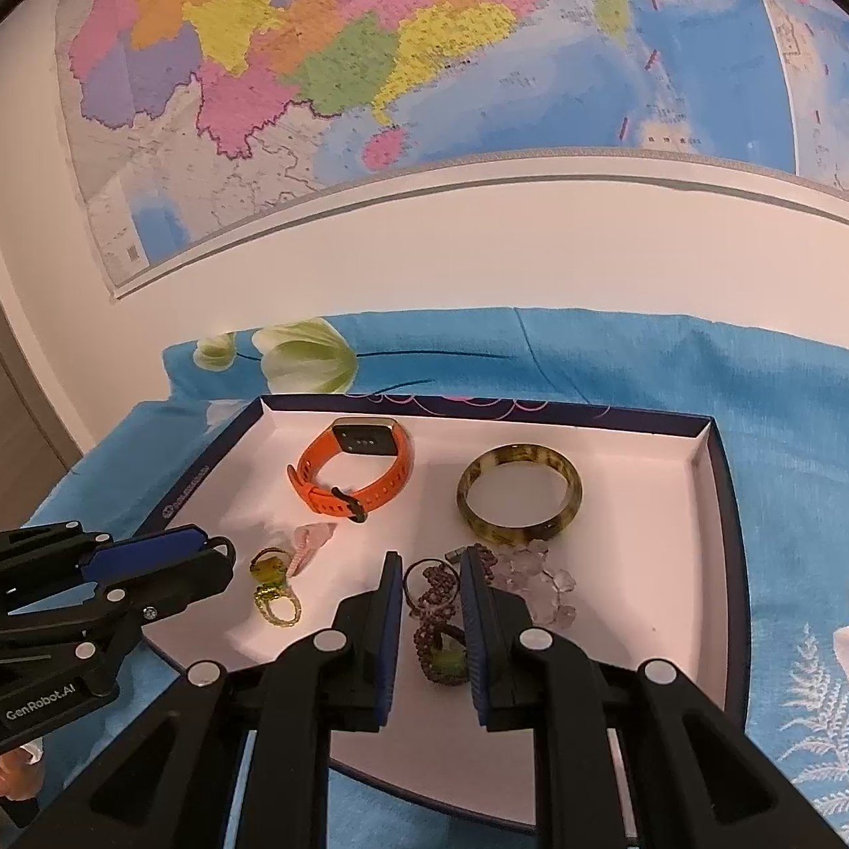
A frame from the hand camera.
What's the grasp width for the orange watch at (x=360, y=436), in meters? Leave out the unit.
0.067
Depth reading at the orange watch at (x=360, y=436), in meters? Leave out the unit.
0.240
How much distance separates the camera from the tray at (x=654, y=553), in meters? Leave out the unit.
0.159
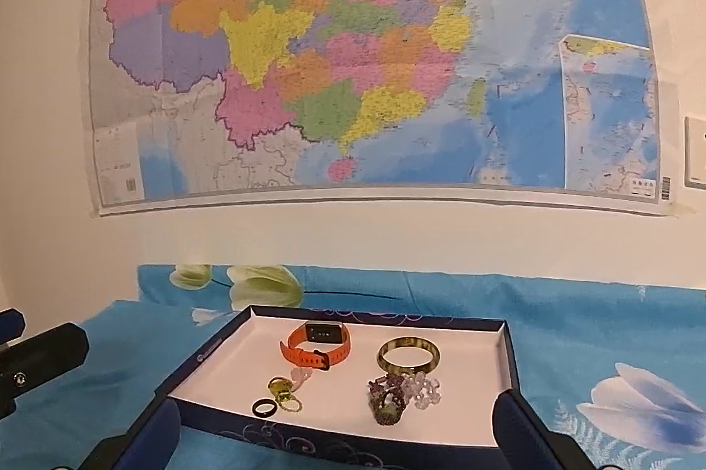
Depth reading at the map at (x=298, y=23), in meters? Leave out the unit.
0.408
How much distance separates the camera from the orange watch at (x=312, y=333), in meters? Leave out the unit.
0.421
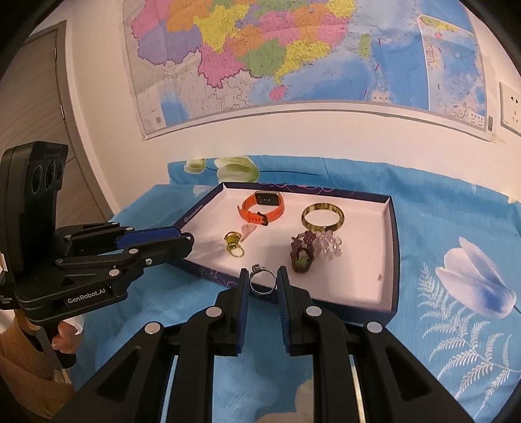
Depth reading at the orange watch at (x=261, y=197), in meters? Leave out the unit.
0.326
How much distance separates the camera from the map at (x=201, y=58), in meters? Leave out the unit.
0.314
